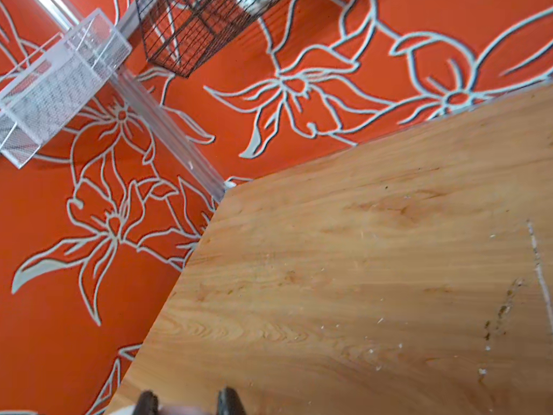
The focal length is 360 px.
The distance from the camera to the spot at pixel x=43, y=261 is 0.572m.
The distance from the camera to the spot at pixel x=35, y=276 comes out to 0.559m.
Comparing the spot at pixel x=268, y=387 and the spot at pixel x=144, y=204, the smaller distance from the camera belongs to the spot at pixel x=268, y=387.
